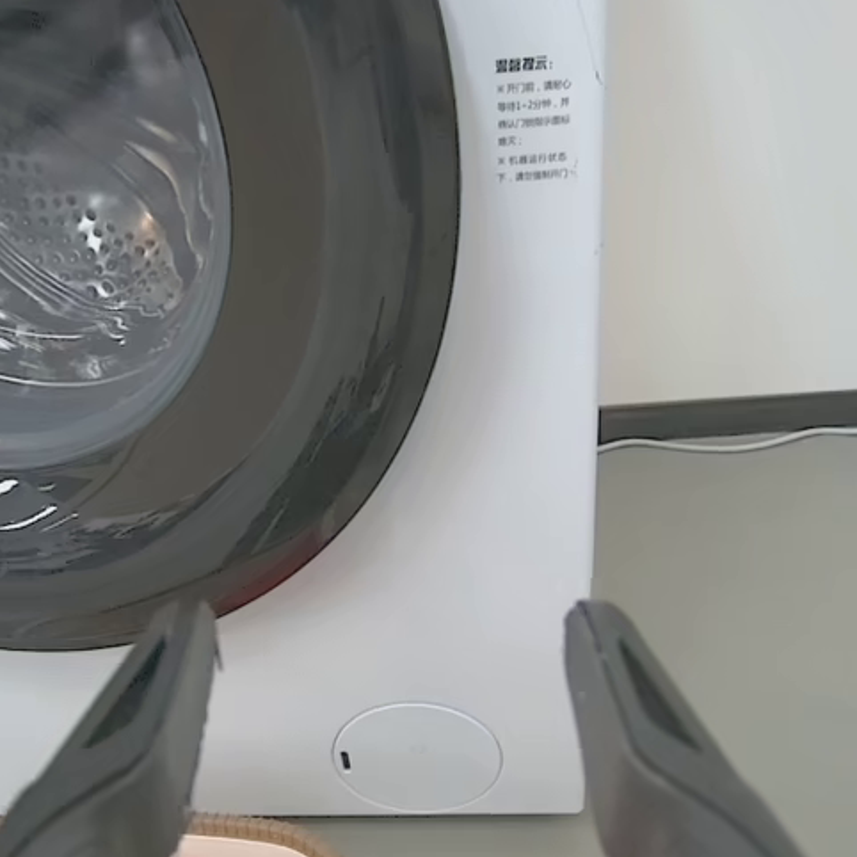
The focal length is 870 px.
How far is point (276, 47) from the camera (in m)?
0.30
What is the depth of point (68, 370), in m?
0.45
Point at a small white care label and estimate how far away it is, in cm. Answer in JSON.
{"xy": [539, 160], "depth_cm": 35.2}
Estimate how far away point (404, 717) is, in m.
0.54
